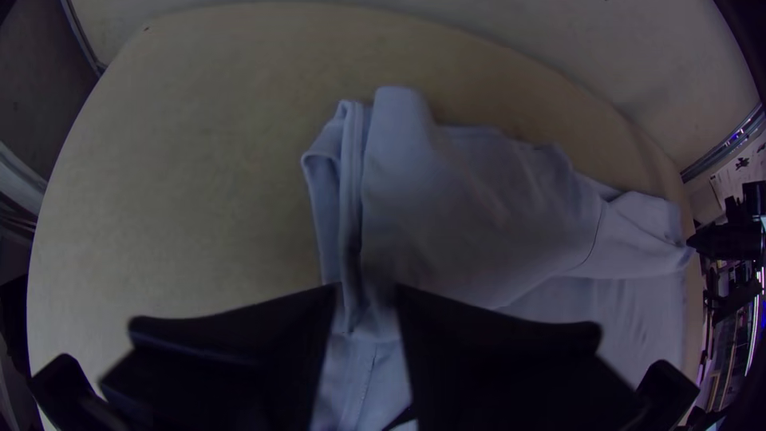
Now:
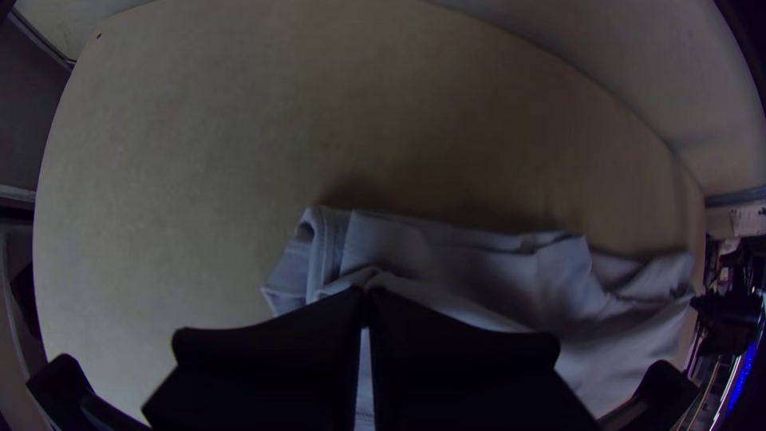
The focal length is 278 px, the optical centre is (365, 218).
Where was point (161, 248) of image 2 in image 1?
[197, 151]
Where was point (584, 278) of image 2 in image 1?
[570, 177]
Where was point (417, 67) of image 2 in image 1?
[401, 47]
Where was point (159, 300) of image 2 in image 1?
[184, 194]
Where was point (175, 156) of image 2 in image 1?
[221, 91]
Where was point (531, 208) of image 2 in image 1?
[504, 130]
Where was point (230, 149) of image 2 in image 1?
[269, 85]
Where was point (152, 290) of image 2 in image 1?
[178, 186]
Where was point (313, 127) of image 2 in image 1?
[332, 74]
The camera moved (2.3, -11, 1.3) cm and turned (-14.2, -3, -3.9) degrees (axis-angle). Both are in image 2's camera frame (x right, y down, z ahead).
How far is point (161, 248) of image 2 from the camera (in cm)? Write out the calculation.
Same point in image 1: (197, 151)
Lens distortion: too large to triangulate
Estimated depth ≈ 13.5 cm
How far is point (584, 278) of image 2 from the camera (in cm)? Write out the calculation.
Same point in image 1: (570, 177)
Lens distortion: too large to triangulate
Estimated depth ≈ 15.5 cm
